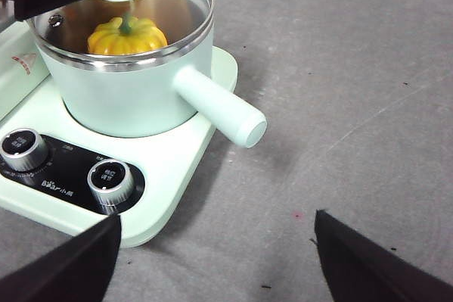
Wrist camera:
Sideways bump of the small steamer seen at (x=136, y=89) with the gripper: trailing edge is left or right, camera view? Answer in JSON. -> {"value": "right"}
If the robot kept only the right half of the image, would the yellow pumpkin seen at (x=126, y=36) still be visible? Answer in JSON. -> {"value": "no"}
Zoomed in at the bottom of this image and scrolling up, which of the yellow pumpkin seen at (x=126, y=36) or the small steamer seen at (x=136, y=89) comes into view first? Answer in JSON. -> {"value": "the small steamer"}
